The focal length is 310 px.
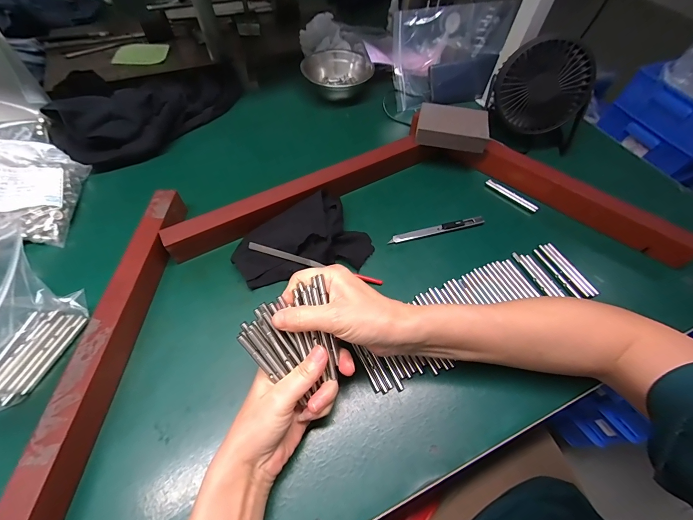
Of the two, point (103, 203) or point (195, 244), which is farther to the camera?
point (103, 203)

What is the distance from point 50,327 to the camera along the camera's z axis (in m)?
0.315

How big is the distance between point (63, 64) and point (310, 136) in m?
0.477

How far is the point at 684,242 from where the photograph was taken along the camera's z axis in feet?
1.172

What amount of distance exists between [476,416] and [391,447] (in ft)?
0.284

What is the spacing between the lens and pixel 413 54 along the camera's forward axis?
62.0cm

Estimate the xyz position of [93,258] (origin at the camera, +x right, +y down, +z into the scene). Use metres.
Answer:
(-0.337, -0.002, 0.415)

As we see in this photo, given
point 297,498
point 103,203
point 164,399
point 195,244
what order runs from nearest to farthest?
point 297,498 → point 164,399 → point 195,244 → point 103,203

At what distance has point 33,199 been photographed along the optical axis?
38.9 cm

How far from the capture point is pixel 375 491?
25.7 cm

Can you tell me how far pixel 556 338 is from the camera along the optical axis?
257 millimetres

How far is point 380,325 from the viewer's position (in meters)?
0.237

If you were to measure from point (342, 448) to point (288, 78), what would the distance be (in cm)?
61.8

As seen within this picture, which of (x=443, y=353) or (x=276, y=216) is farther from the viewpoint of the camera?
(x=276, y=216)

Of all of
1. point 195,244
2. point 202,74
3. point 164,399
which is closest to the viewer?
point 164,399

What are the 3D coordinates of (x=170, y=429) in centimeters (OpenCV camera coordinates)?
(-15.8, 15.1, 27.9)

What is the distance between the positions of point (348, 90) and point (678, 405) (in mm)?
586

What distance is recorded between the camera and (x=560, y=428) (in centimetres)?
85.1

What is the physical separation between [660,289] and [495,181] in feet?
0.775

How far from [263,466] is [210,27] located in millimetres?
679

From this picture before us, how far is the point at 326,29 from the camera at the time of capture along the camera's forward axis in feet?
1.935

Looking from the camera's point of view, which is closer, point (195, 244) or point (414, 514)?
point (195, 244)

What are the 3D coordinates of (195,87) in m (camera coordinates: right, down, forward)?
(-0.254, -0.288, 0.522)
